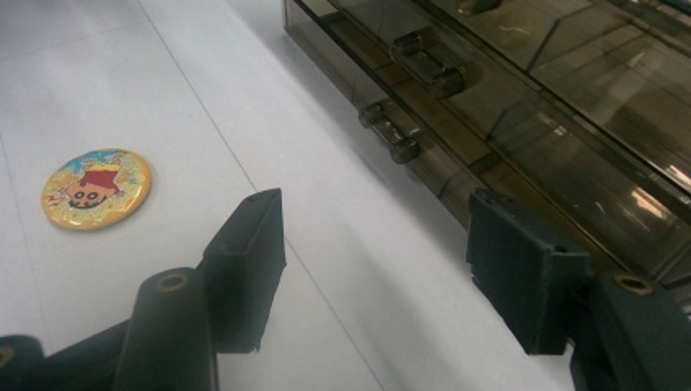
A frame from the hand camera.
distance camera to the badge at pixel (96, 189):
153 mm
the badge at pixel (96, 189) → the drawer handles at pixel (391, 129) length:
133 mm
direct distance the surface at (621, 35)–the surface at (528, 46):
24 mm
camera-to-drawer handles at pixel (391, 129) distance:
164 mm
distant one of the surface at (621, 35), the surface at (326, 96):
the surface at (326, 96)
